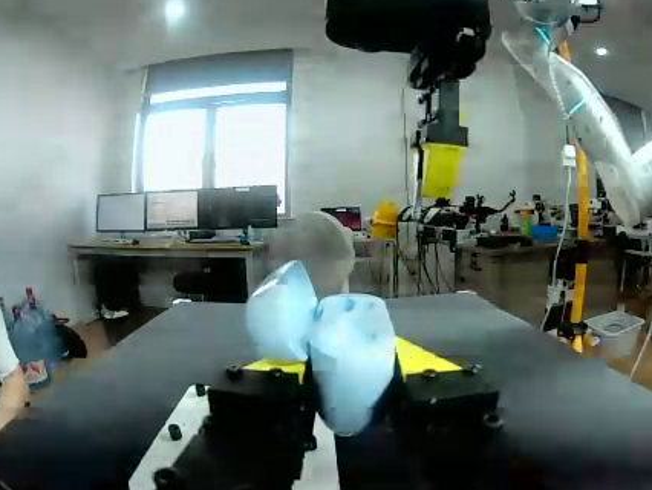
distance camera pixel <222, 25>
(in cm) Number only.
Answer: 219.0
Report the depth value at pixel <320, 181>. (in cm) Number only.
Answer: 279.7
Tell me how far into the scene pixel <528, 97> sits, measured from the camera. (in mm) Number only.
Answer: 2544
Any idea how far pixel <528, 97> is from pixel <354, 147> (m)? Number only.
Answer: 1.919
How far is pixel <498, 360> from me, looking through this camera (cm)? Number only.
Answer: 35.8
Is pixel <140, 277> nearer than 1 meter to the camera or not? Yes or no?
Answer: No.
